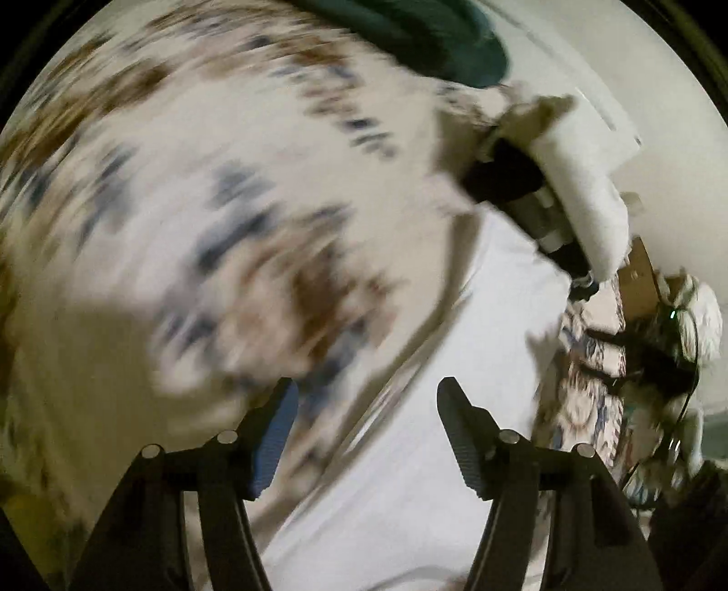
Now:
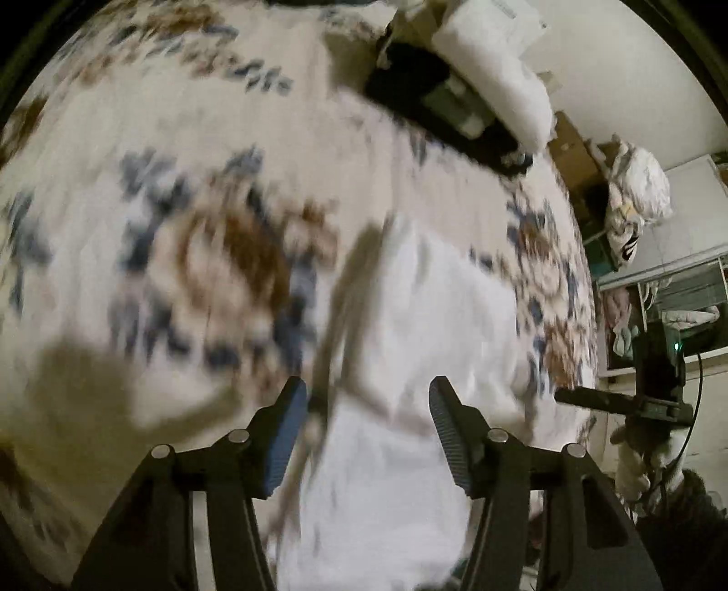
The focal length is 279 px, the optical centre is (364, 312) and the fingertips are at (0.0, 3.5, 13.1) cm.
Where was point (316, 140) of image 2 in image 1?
[403, 217]
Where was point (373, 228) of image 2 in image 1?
[429, 321]
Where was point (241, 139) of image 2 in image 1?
[335, 192]
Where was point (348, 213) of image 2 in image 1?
[410, 298]
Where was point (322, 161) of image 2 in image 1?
[403, 239]
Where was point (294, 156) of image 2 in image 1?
[378, 226]
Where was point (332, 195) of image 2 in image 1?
[401, 276]
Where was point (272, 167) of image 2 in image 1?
[355, 229]
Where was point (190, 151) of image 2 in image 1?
[287, 184]
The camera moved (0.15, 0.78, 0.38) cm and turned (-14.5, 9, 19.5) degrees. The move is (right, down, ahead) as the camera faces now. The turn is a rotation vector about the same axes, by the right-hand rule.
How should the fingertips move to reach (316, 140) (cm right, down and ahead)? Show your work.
Match in image 1: (403, 217)
Lens distortion: too large to triangulate
Depth ≈ 22.8 cm
Right of the camera ≈ -4.6 cm
Down from the camera ≈ -16.5 cm
From the fingertips = (right, down, depth) − fingertips = (-4.6, -16.5, 22.8) − (0.0, 3.5, 13.1) = (-4.6, -20.0, 9.7) cm
If I closed now, would that point be between the fingertips? no
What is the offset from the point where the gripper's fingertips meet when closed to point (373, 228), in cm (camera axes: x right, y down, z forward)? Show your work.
Match in image 1: (429, 321)
Lens distortion: small
Without the rotation = (429, 321) rotated by (14.5, -9, -19.5) degrees = (373, 236)
Parallax in y = 236 − 228 = 8 px, too small to triangulate
Depth ≈ 23.8 cm
Right of the camera ≈ 0.8 cm
Down from the camera ≈ -7.4 cm
From the fingertips = (right, down, depth) − fingertips = (0.8, -7.4, 23.8) − (0.0, 3.5, 13.1) = (0.8, -10.9, 10.7) cm
If I closed now, would that point be between the fingertips? no
